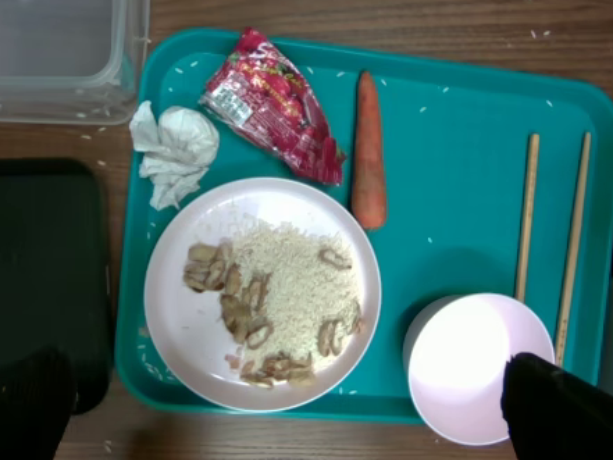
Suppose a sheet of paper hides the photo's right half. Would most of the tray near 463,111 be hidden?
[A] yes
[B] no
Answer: [A]
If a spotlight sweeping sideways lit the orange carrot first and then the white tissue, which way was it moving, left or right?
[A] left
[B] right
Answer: [A]
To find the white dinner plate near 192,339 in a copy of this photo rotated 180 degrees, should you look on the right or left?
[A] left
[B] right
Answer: [B]
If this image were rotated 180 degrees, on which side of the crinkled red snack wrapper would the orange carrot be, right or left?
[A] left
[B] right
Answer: [A]
